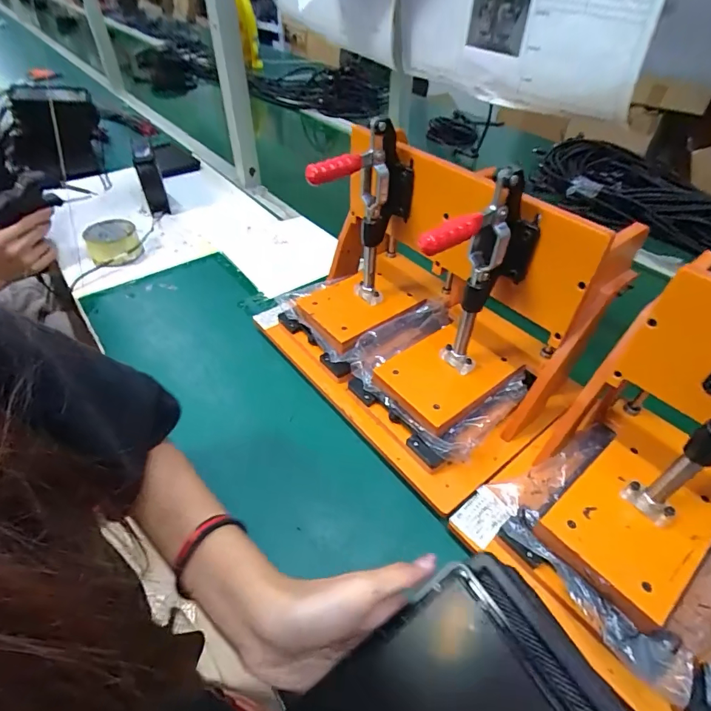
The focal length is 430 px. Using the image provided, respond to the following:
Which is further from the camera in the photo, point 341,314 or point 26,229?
point 26,229

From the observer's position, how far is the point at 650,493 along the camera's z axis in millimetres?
365

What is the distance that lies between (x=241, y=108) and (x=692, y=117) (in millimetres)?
2004

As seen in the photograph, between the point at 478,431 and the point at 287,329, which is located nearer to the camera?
the point at 478,431

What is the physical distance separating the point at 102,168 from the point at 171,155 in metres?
0.17

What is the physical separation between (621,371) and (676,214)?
0.69 m

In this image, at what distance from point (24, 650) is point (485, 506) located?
1.375 ft

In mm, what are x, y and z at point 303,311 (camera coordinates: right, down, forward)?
(-71, -59, 575)

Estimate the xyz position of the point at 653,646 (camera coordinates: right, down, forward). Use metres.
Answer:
(0.223, 0.218, 0.319)

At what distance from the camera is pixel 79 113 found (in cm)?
106.7

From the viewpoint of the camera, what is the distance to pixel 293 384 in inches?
22.22

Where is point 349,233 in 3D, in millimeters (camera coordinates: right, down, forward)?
(-8, -177, 619)

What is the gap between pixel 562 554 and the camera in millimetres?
363

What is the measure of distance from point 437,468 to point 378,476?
0.07 meters

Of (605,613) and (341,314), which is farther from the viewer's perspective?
(341,314)

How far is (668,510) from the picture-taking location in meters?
0.36

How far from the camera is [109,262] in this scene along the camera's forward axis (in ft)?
2.38

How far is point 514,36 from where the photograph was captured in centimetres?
39.8

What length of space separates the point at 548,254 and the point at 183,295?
0.55 m

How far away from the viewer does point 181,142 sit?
1.19 meters

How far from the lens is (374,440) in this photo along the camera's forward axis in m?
0.48

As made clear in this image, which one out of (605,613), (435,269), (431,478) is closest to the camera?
(605,613)

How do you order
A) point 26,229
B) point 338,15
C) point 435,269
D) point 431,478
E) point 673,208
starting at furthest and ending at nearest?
point 673,208 > point 26,229 > point 338,15 > point 435,269 > point 431,478
